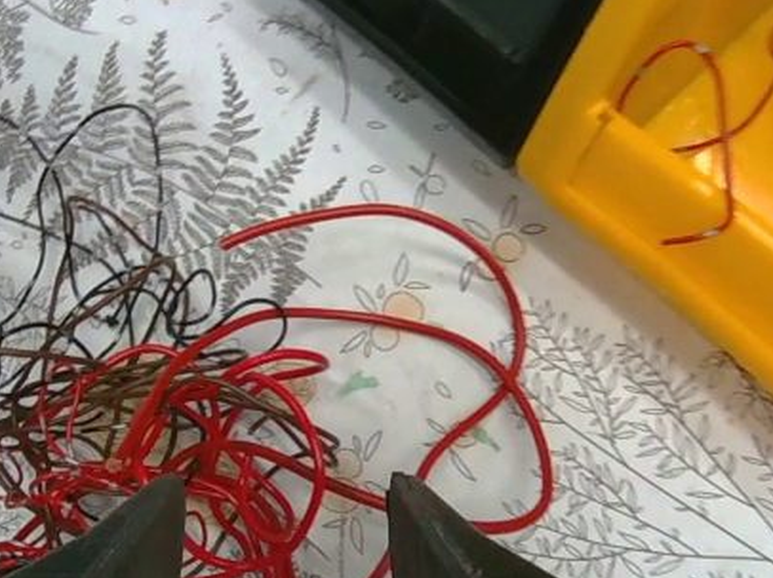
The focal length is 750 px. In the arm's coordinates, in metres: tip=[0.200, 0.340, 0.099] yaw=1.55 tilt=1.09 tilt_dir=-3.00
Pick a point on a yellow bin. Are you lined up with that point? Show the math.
Yellow bin: at (692, 198)
Going straight down, the gripper lands at: (368, 508)
Offset right in the picture: about 0.087 m
Offset up in the picture: about 0.068 m
Picture right, in the arm's axes = (cos(yaw), sin(yaw)) = (cos(1.55), sin(1.55)) = (0.021, 1.000)
Picture up, in the arm's axes = (-sin(yaw), cos(yaw)) = (-1.000, 0.021)
Move = offset right * picture right + offset up * picture up = 0.087 * (0.021, 1.000) + 0.068 * (-1.000, 0.021) = (-0.066, 0.088) m
Target = tip + move = (0.200, 0.340) + (-0.066, 0.088) = (0.134, 0.428) m
Distance to move = sqrt((-0.066)^2 + 0.088^2) = 0.110 m
Lined up (within 0.02 m)? 0.110 >= 0.02, so no
